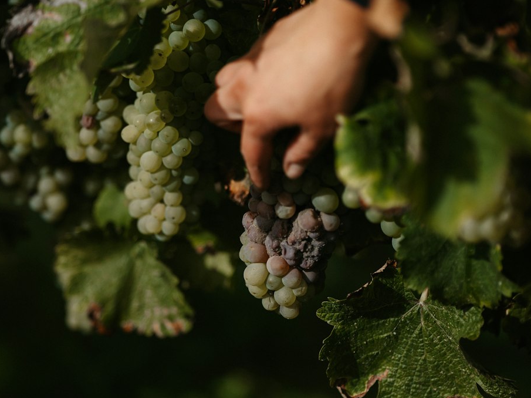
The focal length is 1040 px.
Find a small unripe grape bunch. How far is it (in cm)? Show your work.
Pixel: (171, 124)
Edge pixels: (152, 235), (189, 7)
Apparent span = √((189 − 152)² + (235 − 7)²) = 231 px
Physical span ≈ 15.0 cm
Distance from the camera = focal length × physical span ÷ apparent span = 1040 × 15.0 ÷ 231 = 67.5 cm
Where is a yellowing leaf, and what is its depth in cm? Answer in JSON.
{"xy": [406, 358], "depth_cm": 63.9}
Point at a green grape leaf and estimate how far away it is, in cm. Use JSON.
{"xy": [91, 17], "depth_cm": 58.4}
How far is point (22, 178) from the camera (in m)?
0.843
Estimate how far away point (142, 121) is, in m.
0.672
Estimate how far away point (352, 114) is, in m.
0.539
